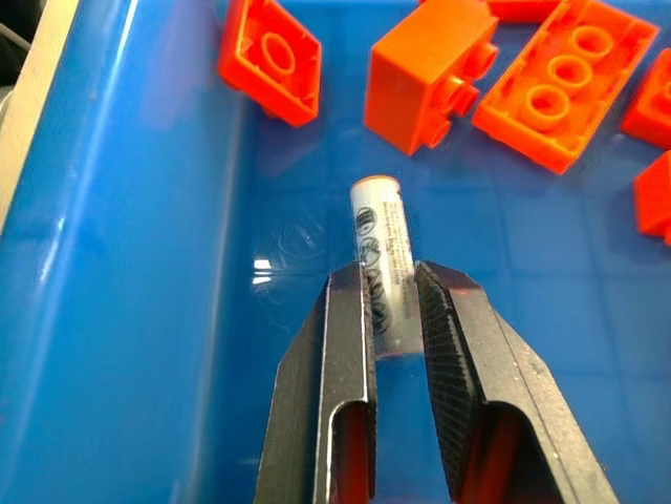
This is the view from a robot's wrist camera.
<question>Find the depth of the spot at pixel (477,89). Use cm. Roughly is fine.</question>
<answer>About 15 cm.</answer>
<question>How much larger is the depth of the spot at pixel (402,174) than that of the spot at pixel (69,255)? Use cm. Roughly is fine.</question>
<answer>About 7 cm.</answer>
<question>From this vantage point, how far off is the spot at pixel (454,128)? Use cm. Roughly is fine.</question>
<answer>About 15 cm.</answer>
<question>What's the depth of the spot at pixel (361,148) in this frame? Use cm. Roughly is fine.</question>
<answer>About 15 cm.</answer>
